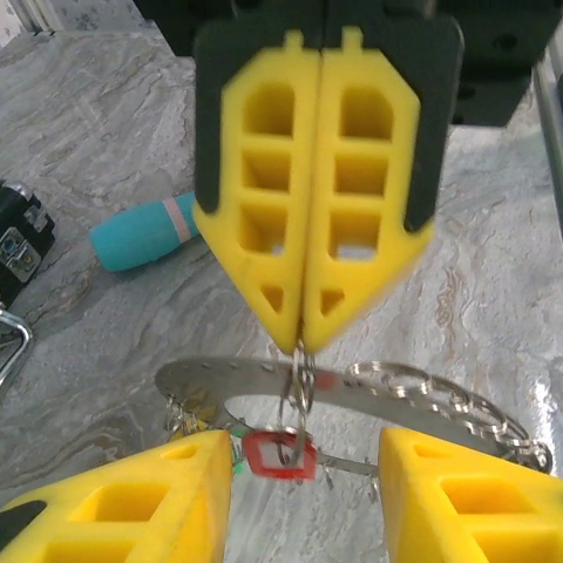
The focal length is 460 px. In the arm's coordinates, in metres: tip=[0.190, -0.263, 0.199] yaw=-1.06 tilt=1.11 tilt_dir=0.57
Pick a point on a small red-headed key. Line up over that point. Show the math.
Small red-headed key: pixel (279, 455)
Going straight down, the gripper lands: below the picture
Gap right in the picture: about -0.011 m
Gap up in the picture: about 0.012 m
Picture right, in the arm's axes = (cos(yaw), sin(yaw)) = (cos(-1.06), sin(-1.06)) = (0.489, -0.872)
Picture up, in the arm's axes = (-sin(yaw), cos(yaw)) = (0.872, 0.489)
Move = gap right * picture right + gap up * picture up = -0.011 * (0.489, -0.872) + 0.012 * (0.872, 0.489) = (0.005, 0.015) m
Goal = tip + move = (0.190, -0.263) + (0.005, 0.015) = (0.195, -0.248) m
Length of the move = sqrt(0.005^2 + 0.015^2) = 0.016 m
Lined up to begin with (within 0.02 m)? 0.016 < 0.02, so yes
